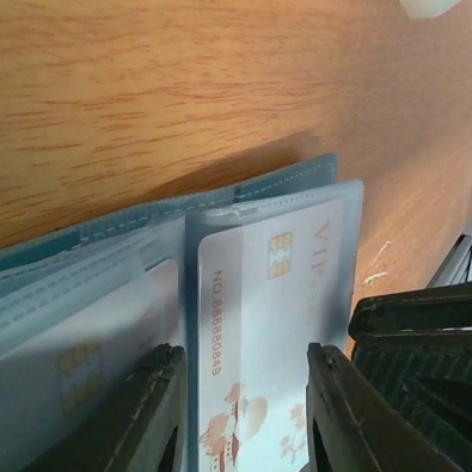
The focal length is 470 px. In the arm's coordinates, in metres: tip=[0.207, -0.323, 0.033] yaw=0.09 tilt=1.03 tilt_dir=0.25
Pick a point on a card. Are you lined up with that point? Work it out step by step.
Card: pixel (269, 274)
Spot straight below the gripper: (199, 351)
Gap right in the image ≈ 0.025 m
Gap up in the image ≈ 0.010 m
Image right, in the arm's axes = (cos(yaw), sin(yaw)) = (cos(0.09), sin(0.09)) = (0.996, 0.090)
Image up, in the arm's axes = (-sin(yaw), cos(yaw)) = (-0.090, 0.996)
Move = gap right · image right + gap up · image up = 0.025 · (0.996, 0.090) + 0.010 · (-0.090, 0.996) = (0.024, 0.012) m
Goal = tip + move = (0.207, -0.323) + (0.024, 0.012) = (0.231, -0.311) m
Distance to move = √(0.024² + 0.012²) = 0.027 m
Lined up (within 0.02 m)? 0.027 ≥ 0.02, so no
